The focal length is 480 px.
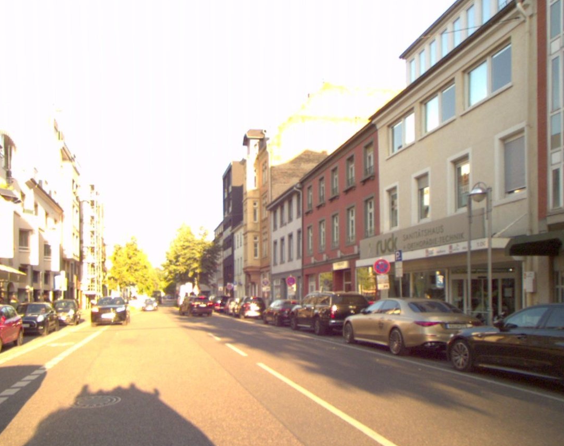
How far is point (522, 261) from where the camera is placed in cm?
1472

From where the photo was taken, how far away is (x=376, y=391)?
7.90 meters

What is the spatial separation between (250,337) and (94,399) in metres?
11.1

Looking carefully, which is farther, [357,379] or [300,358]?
[300,358]

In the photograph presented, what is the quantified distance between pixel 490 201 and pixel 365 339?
6.21 meters

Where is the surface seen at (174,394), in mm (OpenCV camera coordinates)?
(-1781, 2799, 7376)

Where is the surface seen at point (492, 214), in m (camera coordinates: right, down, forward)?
(5.40, -0.11, 13.57)

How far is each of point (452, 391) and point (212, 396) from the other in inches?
160

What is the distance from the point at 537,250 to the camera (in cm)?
1350

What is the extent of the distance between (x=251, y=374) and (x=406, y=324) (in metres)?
4.71

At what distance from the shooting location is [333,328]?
62.8 ft

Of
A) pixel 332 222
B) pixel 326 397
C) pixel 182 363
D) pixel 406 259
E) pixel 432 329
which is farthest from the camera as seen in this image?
pixel 332 222

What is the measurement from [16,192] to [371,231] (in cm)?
2339

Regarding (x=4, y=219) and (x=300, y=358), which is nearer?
(x=300, y=358)

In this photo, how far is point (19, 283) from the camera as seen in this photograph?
30.7m

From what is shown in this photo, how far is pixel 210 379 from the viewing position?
866 cm

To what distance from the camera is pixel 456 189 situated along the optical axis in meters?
18.6

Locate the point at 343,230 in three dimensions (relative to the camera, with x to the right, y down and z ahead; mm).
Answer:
(3316, 527, 28222)

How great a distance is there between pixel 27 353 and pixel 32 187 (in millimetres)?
25468

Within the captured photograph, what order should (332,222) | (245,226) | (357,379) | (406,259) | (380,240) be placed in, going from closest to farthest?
1. (357,379)
2. (406,259)
3. (380,240)
4. (332,222)
5. (245,226)

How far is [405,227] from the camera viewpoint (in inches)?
846

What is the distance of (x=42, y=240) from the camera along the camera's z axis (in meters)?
37.9

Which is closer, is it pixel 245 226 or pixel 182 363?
pixel 182 363
